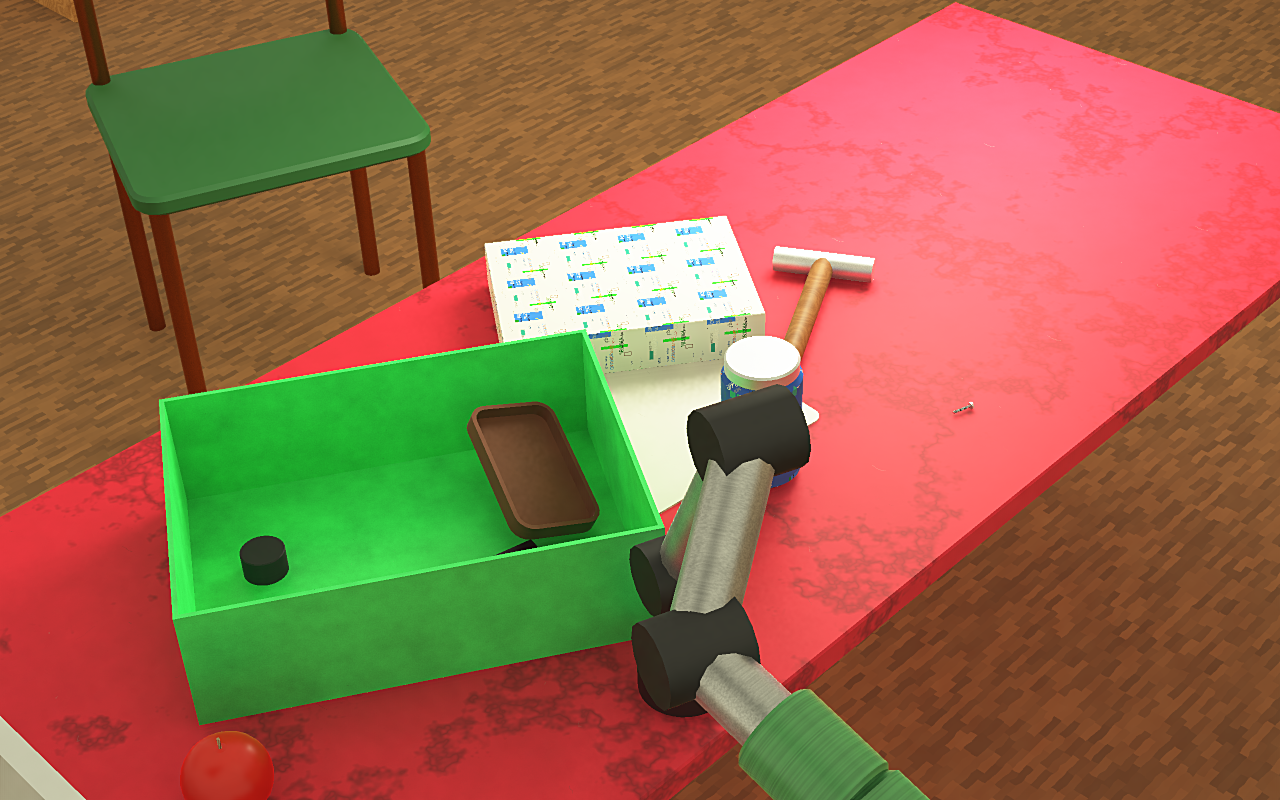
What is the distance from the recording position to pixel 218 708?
1.51 m

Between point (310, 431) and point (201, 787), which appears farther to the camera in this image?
point (310, 431)

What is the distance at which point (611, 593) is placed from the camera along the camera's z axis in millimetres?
1543

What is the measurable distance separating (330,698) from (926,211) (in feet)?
3.16

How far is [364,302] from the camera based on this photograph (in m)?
3.15

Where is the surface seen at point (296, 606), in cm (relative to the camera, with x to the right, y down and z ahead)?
(-27.5, 16.5, 146.8)

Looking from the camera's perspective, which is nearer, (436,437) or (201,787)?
(201,787)

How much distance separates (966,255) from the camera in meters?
2.06

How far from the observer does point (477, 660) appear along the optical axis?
155.1cm

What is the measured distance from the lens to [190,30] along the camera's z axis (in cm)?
403.9

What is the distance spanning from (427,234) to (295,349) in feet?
1.35

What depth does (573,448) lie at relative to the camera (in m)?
1.79

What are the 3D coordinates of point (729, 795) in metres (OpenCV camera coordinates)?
(0.110, 0.485, 2.253)

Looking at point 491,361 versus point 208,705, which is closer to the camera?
point 208,705

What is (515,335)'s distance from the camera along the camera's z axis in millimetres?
1864

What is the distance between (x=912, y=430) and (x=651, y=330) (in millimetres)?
283

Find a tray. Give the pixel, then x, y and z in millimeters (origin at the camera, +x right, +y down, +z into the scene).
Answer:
(532, 470), at (-100, 65, 1702)

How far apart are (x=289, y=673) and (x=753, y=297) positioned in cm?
65.8

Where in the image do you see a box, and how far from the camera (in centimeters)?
(629, 291), 192.2 centimeters
